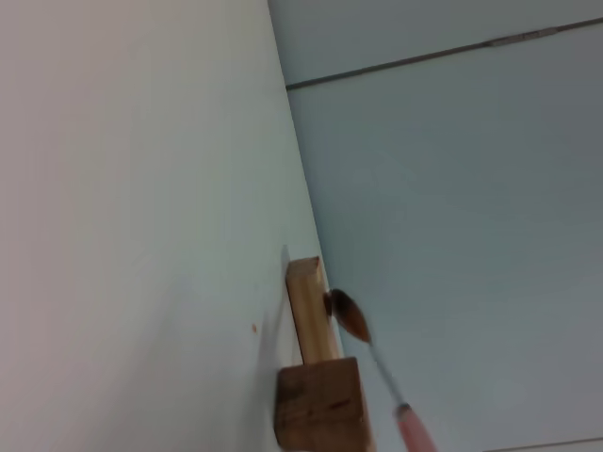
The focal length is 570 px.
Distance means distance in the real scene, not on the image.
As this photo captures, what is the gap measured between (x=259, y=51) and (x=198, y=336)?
0.804 feet

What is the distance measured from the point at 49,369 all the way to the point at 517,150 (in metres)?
0.453

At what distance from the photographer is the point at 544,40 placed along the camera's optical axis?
435 millimetres

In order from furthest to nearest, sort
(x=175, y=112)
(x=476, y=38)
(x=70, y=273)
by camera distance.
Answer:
(x=476, y=38) > (x=175, y=112) > (x=70, y=273)

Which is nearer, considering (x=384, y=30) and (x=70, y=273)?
(x=70, y=273)

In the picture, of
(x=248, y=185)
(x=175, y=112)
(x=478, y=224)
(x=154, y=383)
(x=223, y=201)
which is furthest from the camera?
(x=478, y=224)

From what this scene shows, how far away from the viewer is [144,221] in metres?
0.114

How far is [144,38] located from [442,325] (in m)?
0.452

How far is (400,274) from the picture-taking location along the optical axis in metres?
0.516

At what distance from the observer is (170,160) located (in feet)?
0.448

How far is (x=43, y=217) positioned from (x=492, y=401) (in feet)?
1.818

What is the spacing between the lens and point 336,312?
0.265m

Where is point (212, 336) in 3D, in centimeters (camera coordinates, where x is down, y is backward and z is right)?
(2.7, -14.2, -2.0)

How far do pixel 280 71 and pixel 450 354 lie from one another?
30.3cm

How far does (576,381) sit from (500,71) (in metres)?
0.301

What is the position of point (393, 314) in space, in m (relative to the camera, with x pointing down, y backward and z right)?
(0.079, -0.531, 0.091)

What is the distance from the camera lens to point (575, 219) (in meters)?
0.485

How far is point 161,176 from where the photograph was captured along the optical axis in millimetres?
128

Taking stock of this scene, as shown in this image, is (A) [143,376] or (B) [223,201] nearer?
(A) [143,376]

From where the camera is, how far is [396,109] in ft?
1.514

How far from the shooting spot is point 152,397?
0.335 ft

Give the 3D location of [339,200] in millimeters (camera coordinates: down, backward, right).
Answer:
(-25, -493, 38)

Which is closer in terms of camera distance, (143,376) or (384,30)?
(143,376)
